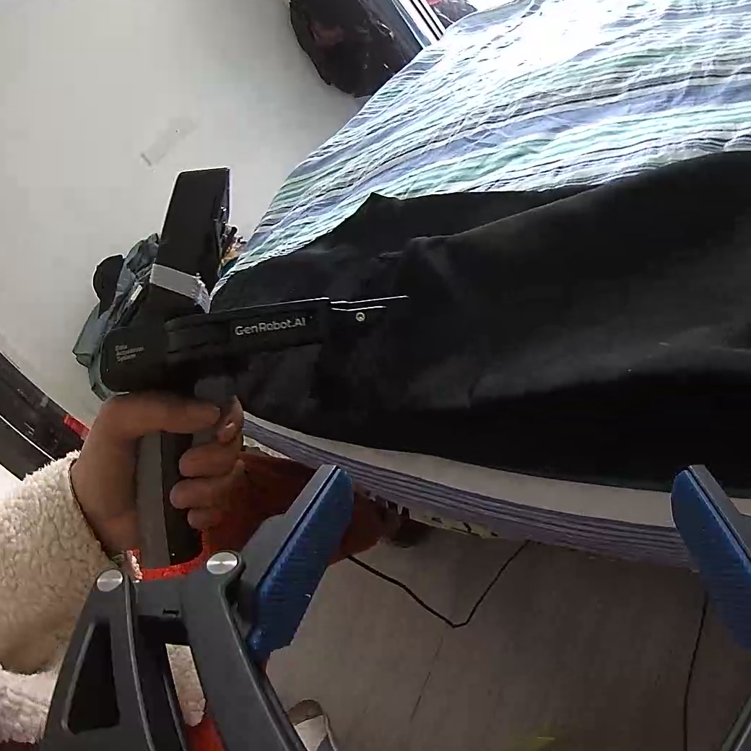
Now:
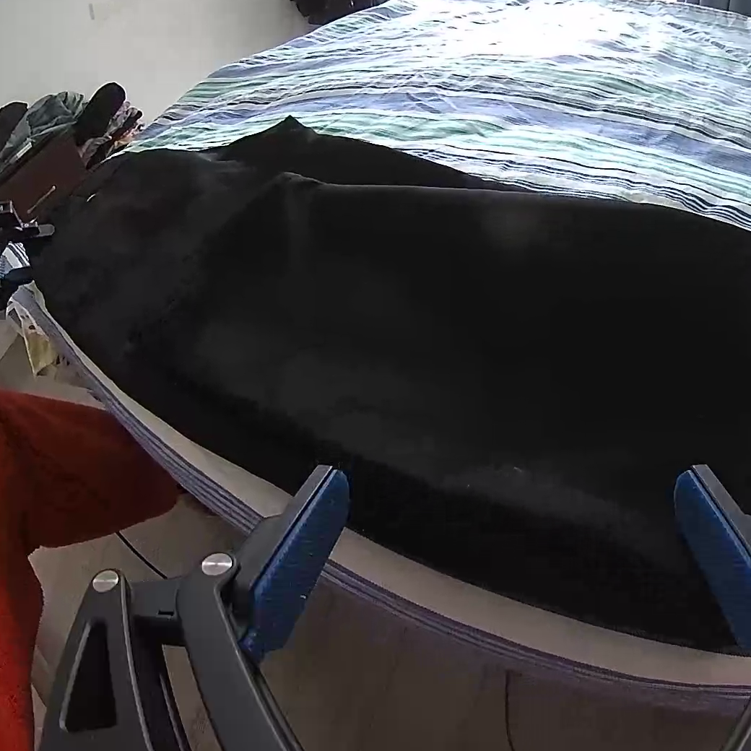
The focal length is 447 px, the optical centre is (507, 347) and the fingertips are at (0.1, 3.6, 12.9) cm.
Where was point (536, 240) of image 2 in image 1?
[591, 228]
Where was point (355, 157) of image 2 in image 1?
[436, 204]
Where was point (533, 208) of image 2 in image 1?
[583, 202]
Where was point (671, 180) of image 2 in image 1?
[691, 131]
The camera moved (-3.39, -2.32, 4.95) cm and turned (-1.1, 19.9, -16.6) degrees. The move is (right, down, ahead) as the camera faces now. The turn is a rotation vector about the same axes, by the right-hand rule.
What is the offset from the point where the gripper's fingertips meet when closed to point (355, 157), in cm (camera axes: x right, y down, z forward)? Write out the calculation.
Same point in image 1: (436, 204)
Lens distortion: too large to triangulate
Estimated depth ~ 24.4 cm
Right of the camera ~ -9.3 cm
Down from the camera ~ -11.6 cm
Offset = (right, down, depth) - fingertips = (-9.3, -11.6, 24.4) - (0.1, 3.6, 12.9) = (-9.4, -15.2, 11.5) cm
Between the fingers? no
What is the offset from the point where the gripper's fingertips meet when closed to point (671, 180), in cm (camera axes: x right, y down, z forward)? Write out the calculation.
Same point in image 1: (691, 131)
Lens distortion: too large to triangulate
Estimated depth ~ 25.8 cm
Right of the camera ~ 10.5 cm
Down from the camera ~ -10.7 cm
Offset = (right, down, depth) - fingertips = (10.5, -10.7, 25.8) - (0.1, 3.6, 12.9) = (10.4, -14.3, 12.9) cm
Between the fingers? no
